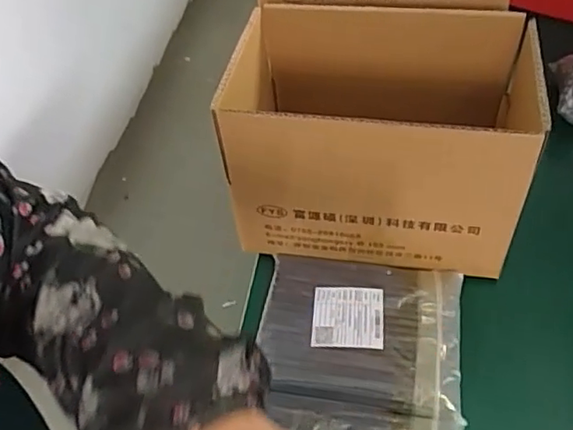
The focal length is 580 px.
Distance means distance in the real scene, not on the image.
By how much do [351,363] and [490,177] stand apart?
0.198 meters

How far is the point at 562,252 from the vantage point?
25.62 inches

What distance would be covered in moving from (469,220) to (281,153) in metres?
0.177

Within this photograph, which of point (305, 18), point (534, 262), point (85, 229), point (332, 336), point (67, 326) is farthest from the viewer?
point (534, 262)

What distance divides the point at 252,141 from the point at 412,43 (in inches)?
8.51

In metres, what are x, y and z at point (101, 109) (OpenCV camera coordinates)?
(-0.701, -0.402, 2.203)

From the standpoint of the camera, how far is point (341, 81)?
0.651 meters

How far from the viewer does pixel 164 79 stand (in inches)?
89.31

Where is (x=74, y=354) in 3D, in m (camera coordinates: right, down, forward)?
(-0.098, 0.064, 0.275)

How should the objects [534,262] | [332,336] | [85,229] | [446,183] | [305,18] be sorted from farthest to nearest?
[534,262]
[305,18]
[332,336]
[446,183]
[85,229]

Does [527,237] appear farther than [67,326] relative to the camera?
Yes

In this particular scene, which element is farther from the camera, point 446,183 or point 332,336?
point 332,336

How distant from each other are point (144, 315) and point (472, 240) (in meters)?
0.348

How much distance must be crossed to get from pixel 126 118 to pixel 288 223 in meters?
1.760

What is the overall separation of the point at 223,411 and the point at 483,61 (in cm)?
46.7

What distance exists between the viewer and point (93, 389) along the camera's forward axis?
0.824 feet

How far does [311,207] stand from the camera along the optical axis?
0.542 metres

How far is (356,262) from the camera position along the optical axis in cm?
59.0

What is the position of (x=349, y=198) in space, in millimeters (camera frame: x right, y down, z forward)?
(57, -15, 519)

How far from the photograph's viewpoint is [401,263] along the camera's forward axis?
0.580m

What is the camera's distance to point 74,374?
10.74 inches

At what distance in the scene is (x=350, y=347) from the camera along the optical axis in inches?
20.29

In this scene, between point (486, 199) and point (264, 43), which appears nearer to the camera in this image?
point (486, 199)
